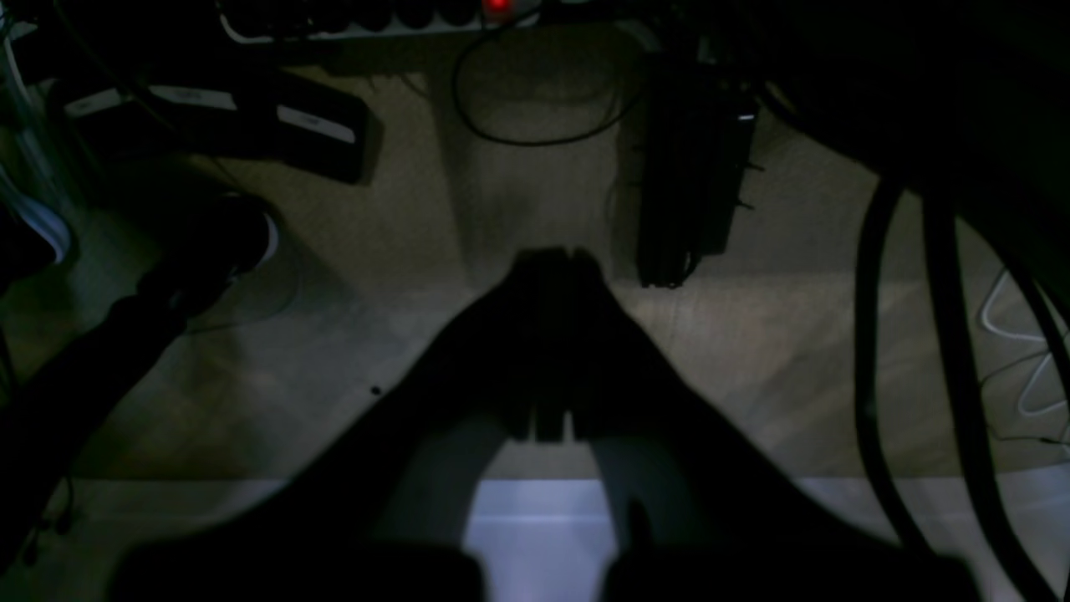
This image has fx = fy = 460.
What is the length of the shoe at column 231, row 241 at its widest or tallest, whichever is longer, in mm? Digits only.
194
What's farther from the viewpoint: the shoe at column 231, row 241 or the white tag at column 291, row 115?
shoe
